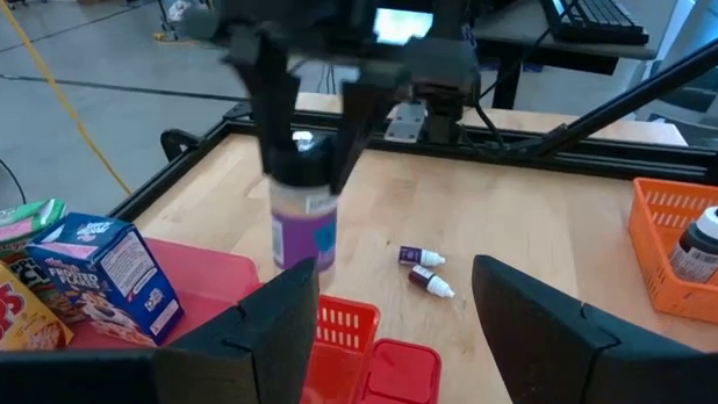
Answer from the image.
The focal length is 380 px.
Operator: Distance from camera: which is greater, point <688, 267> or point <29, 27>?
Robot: Point <29, 27>.
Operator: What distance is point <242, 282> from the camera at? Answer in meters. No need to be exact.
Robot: About 0.35 meters.
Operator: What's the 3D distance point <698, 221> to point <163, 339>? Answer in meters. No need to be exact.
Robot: About 0.49 meters.
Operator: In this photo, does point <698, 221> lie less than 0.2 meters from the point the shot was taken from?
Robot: No.
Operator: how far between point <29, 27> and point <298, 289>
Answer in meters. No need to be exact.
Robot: About 6.01 meters.
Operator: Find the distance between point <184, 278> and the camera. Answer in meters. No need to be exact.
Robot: About 0.38 meters.
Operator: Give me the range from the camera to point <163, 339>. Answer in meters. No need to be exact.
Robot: About 0.35 meters.
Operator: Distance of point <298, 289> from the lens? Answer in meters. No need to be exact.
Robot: About 0.08 meters.
